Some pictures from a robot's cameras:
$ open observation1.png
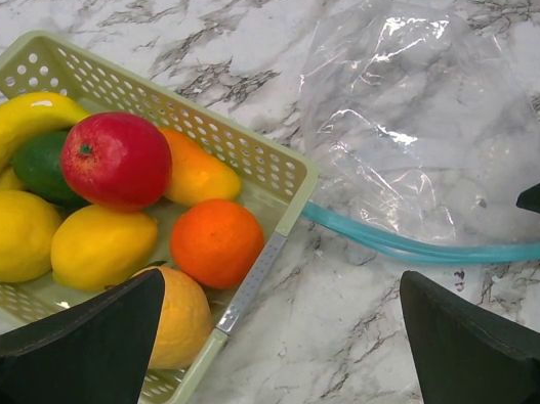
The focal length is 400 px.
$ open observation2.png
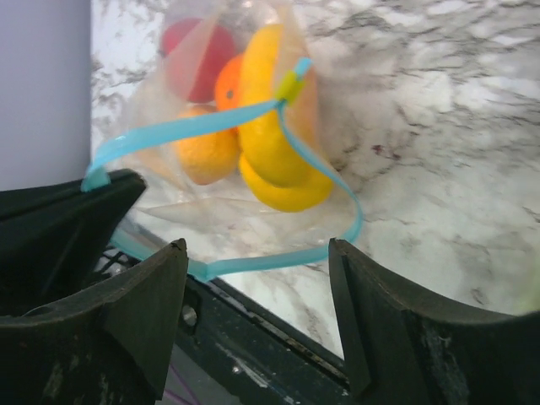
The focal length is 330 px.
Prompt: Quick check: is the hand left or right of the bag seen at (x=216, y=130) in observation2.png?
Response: Right.

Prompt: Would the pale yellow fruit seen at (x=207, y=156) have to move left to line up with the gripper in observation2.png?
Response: No.

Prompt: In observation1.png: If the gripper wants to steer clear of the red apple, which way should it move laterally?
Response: Right.

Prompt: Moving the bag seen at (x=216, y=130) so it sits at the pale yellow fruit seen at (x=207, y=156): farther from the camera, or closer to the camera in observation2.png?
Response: Farther.

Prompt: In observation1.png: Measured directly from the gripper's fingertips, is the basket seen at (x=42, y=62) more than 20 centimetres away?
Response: Yes.

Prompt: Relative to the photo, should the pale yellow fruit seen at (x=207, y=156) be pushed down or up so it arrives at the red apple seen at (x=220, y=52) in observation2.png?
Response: Up.

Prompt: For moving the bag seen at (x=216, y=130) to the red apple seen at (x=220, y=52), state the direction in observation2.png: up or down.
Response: Up.

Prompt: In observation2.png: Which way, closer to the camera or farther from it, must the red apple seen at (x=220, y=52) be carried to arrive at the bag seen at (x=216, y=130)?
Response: Closer.

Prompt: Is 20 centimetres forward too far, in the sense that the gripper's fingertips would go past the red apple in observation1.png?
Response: Yes.

